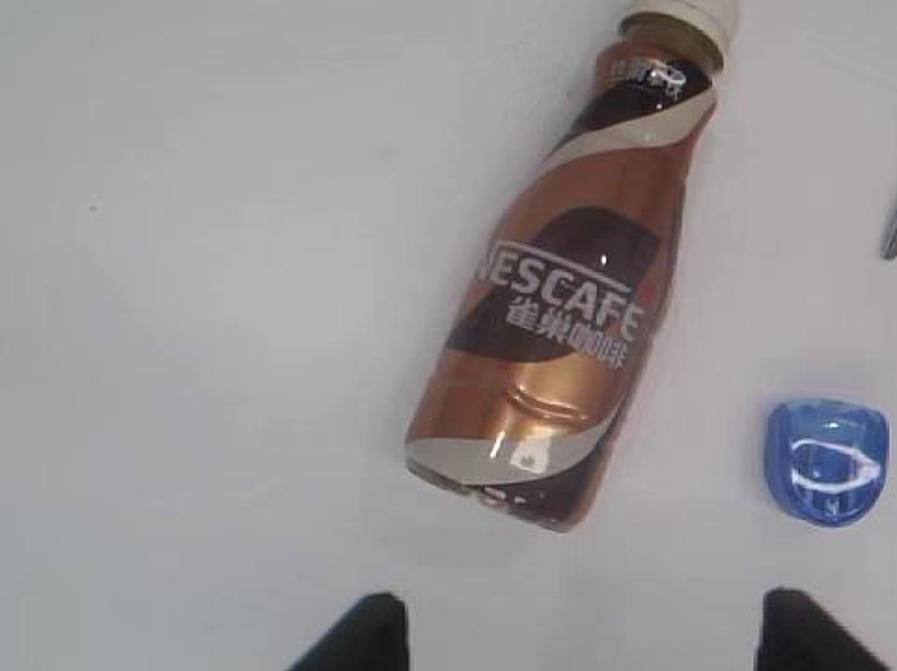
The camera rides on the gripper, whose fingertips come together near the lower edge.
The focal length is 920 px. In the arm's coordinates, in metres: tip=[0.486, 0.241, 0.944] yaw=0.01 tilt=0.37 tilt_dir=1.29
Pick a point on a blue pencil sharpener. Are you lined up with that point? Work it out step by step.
Blue pencil sharpener: pixel (825, 446)
Where the gripper would land: (526, 524)
Gap right in the image ≈ 0.096 m
Gap up in the image ≈ 0.020 m
Image right, in the arm's axes = (cos(yaw), sin(yaw)) = (cos(0.01), sin(0.01)) = (1.000, 0.010)
Image up, in the arm's axes = (-sin(yaw), cos(yaw)) = (-0.010, 1.000)
Move = gap right × image right + gap up × image up = 0.096 × (1.000, 0.010) + 0.020 × (-0.010, 1.000) = (0.096, 0.021) m
Goal = tip + move = (0.486, 0.241) + (0.096, 0.021) = (0.582, 0.262) m
Distance to move = √(0.096² + 0.021²) = 0.098 m
Lined up (within 0.02 m)? 0.098 ≥ 0.02, so no
